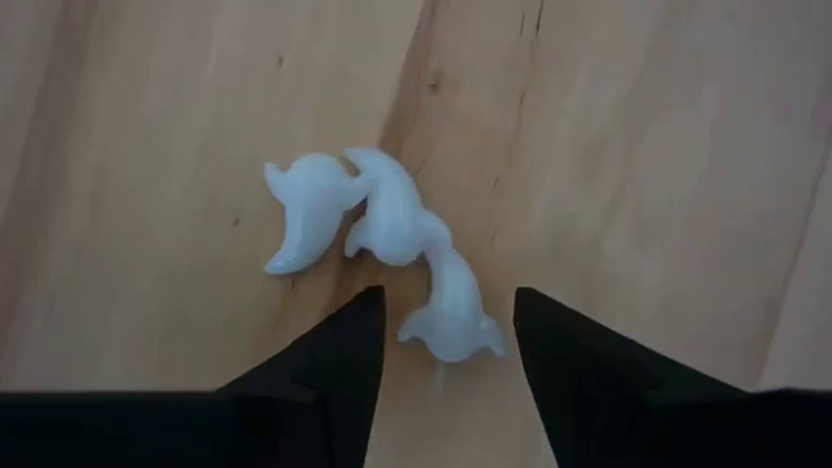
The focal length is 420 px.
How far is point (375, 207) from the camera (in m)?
0.104
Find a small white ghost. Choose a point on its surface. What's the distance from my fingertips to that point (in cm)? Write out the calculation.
Where the fingertips would meet: at (458, 311), depth: about 11.0 cm
Small white ghost: at (316, 189), depth: about 10.0 cm
Ahead = object depth - fingertip depth = 10.0 - 11.0 = -1.0 cm
Right of the fingertips: about -3.4 cm
Down from the fingertips: about -3.1 cm
Distance = sqrt(ahead^2 + right^2 + down^2) = sqrt((-1.0)^2 + (-3.4)^2 + (-3.1)^2) = 4.7 cm
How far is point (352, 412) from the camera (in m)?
0.075
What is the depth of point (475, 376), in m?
0.116
